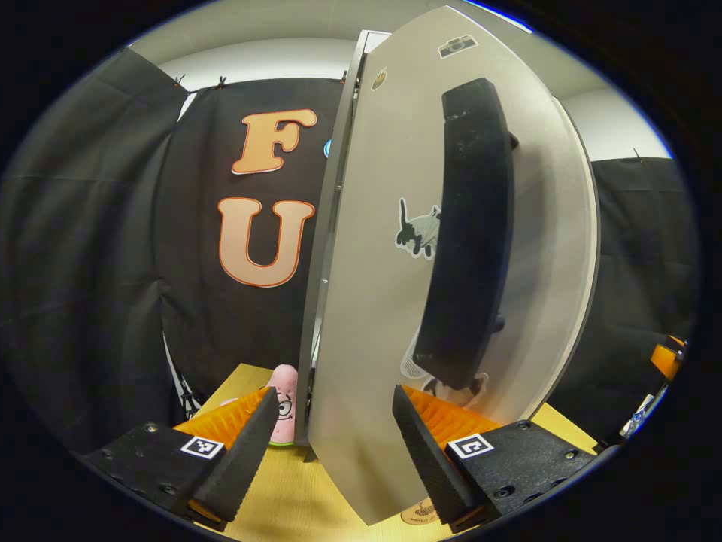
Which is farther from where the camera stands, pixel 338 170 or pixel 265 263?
pixel 265 263

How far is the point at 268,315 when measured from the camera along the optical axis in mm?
712

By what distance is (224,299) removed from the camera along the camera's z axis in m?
0.69

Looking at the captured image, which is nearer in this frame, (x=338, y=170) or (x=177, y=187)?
(x=338, y=170)

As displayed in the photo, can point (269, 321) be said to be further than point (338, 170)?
Yes

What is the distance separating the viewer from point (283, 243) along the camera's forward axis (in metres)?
0.69

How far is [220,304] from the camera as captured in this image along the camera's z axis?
0.69m

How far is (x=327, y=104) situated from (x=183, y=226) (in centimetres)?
72.2

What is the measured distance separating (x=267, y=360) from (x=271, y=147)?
827 millimetres

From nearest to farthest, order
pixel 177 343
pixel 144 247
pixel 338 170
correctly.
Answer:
1. pixel 338 170
2. pixel 144 247
3. pixel 177 343

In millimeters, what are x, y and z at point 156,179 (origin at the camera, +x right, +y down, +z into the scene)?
(-639, -342, 504)

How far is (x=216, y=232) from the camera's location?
663 millimetres

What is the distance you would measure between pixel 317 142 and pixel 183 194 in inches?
19.19

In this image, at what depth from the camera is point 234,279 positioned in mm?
688

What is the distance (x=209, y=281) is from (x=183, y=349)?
306 mm

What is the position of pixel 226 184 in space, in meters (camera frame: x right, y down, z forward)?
(-0.433, -0.325, 0.650)

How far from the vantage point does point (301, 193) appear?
2.251ft

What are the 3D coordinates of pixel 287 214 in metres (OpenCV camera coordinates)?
(-0.217, -0.195, 0.678)

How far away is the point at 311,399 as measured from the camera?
0.32 m

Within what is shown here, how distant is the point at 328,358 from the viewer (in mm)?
288

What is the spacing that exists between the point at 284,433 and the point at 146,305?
1.887 feet

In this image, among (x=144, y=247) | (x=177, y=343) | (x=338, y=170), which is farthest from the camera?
(x=177, y=343)

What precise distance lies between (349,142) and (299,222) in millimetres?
427
